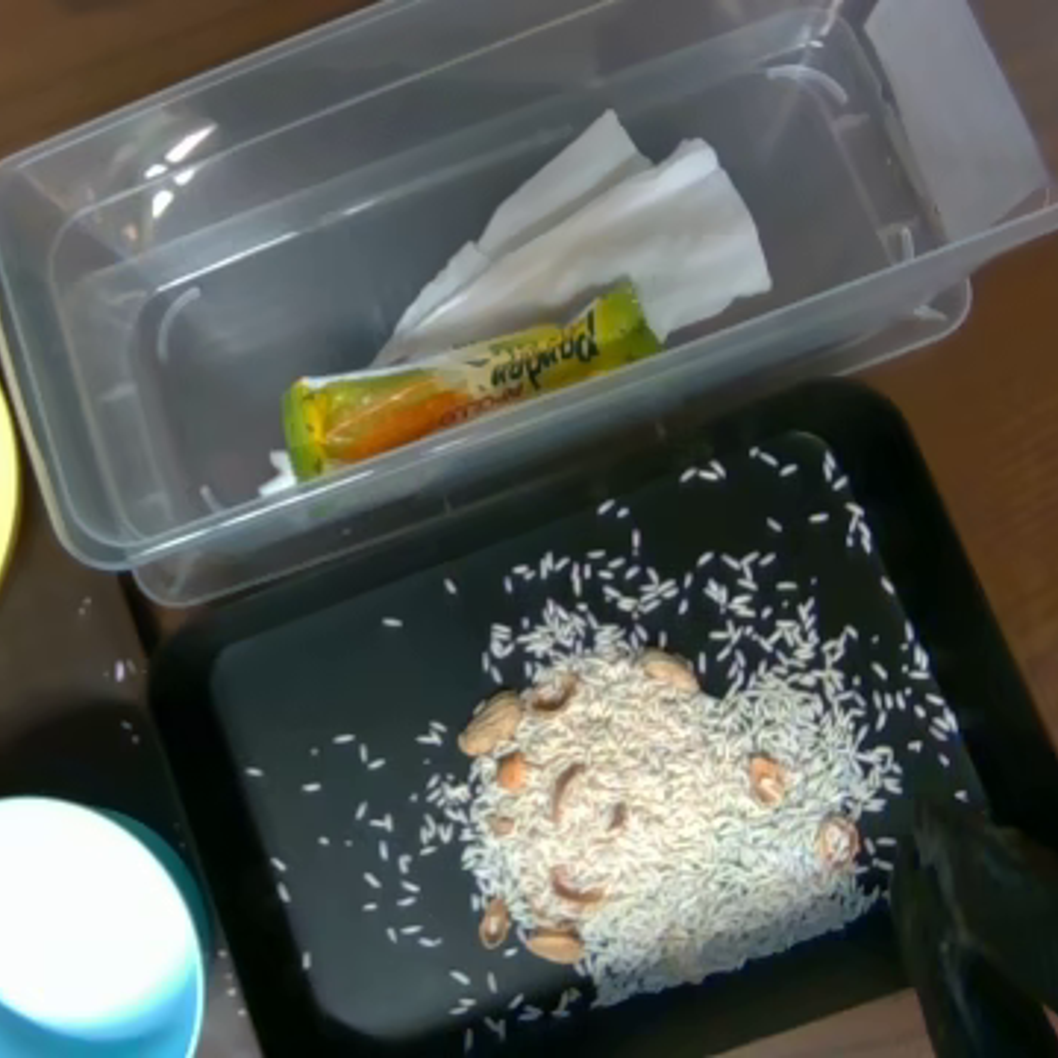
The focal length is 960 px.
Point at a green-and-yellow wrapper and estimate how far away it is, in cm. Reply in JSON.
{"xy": [465, 383], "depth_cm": 33.1}
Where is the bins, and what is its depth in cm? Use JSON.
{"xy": [451, 956], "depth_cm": 33.6}
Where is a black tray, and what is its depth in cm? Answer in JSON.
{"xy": [304, 733], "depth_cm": 35.2}
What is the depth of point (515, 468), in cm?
35.5
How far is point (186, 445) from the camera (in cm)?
37.3
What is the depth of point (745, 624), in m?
0.342
